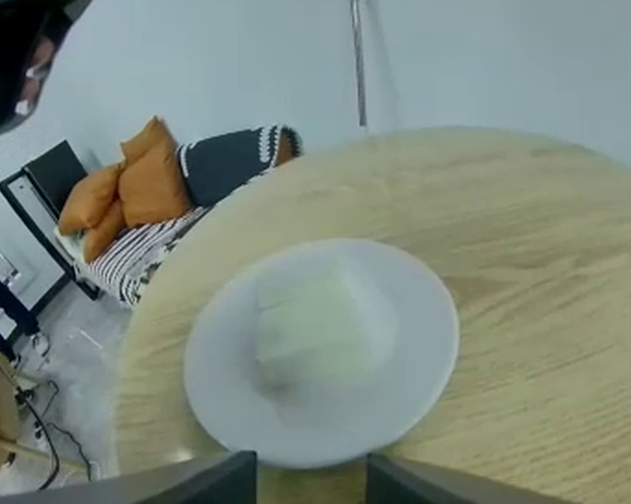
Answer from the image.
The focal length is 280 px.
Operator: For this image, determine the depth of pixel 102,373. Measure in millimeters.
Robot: 1190 mm
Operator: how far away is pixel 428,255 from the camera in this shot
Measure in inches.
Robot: 6.6 in
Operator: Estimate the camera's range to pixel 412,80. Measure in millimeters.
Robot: 674 mm
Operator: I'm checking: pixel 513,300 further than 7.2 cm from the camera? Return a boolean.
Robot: true
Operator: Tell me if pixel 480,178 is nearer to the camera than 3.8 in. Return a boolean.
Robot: false
